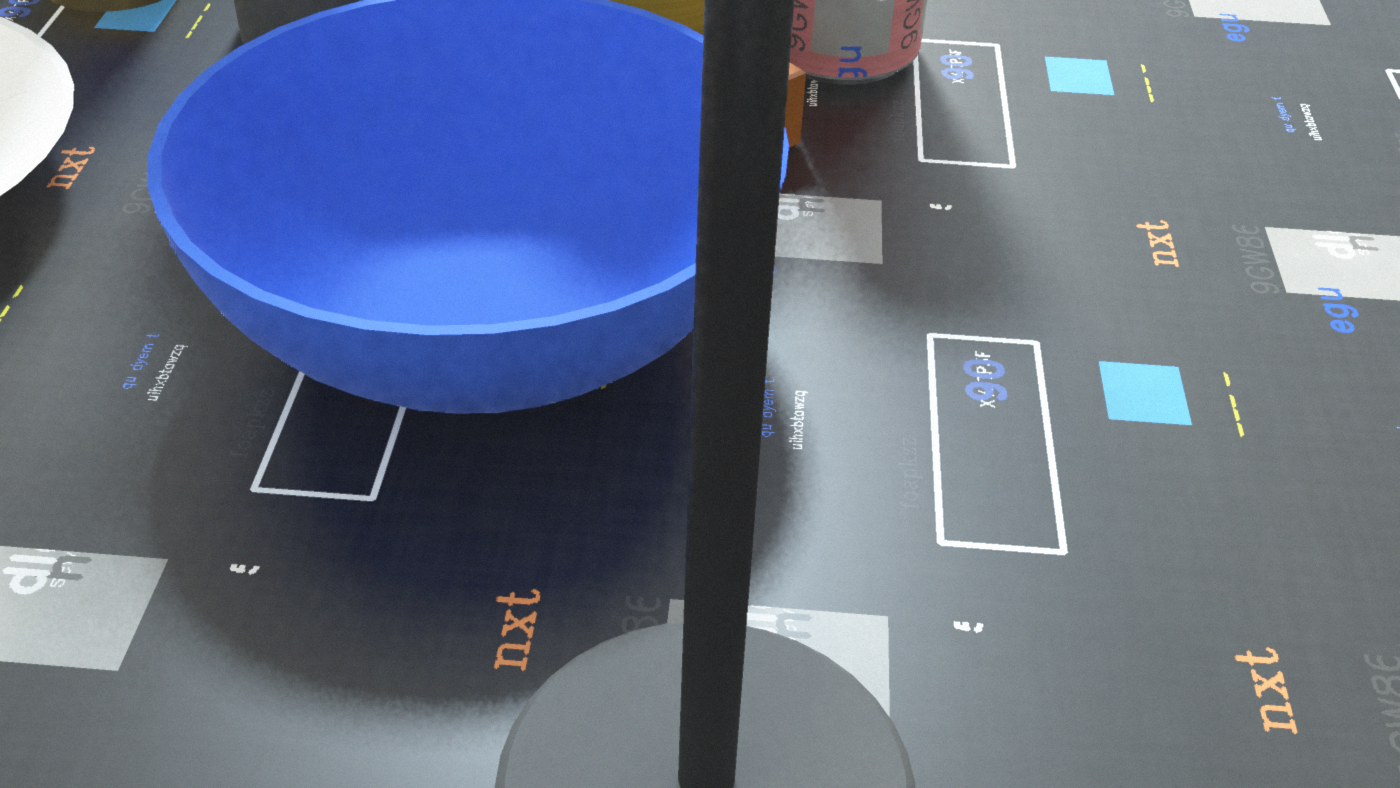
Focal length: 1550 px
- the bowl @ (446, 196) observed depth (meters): 0.430
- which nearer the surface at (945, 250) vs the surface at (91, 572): surface at (91, 572)
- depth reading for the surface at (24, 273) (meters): 0.411
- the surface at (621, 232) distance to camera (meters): 0.420
